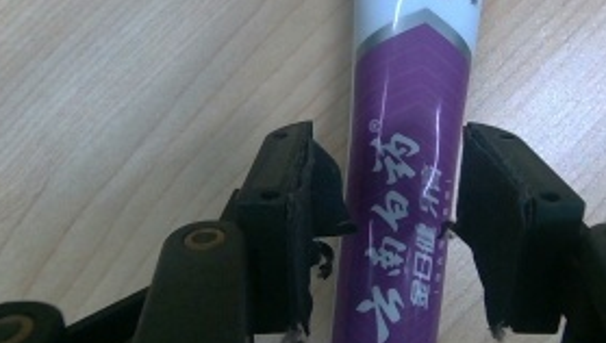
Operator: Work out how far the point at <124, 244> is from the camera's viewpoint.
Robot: 152 mm
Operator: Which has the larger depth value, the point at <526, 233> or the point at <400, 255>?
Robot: The point at <400, 255>
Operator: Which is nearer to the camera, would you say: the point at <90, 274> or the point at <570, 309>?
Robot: The point at <570, 309>
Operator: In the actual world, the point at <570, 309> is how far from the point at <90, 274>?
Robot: 136 mm
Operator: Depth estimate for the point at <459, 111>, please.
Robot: 124 mm
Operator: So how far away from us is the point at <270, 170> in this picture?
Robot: 85 mm
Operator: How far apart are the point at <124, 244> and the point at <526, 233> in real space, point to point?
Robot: 121 mm
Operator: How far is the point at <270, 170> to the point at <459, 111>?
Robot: 63 mm
